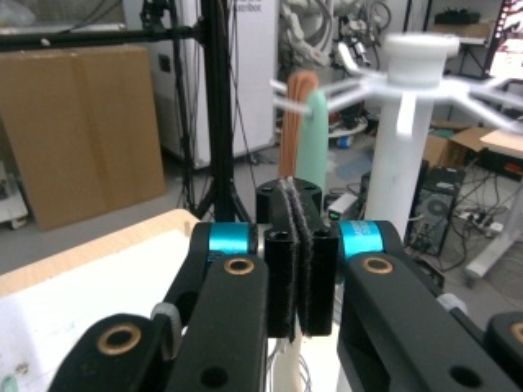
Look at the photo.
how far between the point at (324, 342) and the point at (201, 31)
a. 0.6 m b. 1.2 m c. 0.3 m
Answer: b
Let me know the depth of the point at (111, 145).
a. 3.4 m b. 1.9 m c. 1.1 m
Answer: b
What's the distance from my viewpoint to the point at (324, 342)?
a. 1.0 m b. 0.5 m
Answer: b
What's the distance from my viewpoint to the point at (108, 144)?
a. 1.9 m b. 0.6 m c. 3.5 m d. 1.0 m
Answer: a
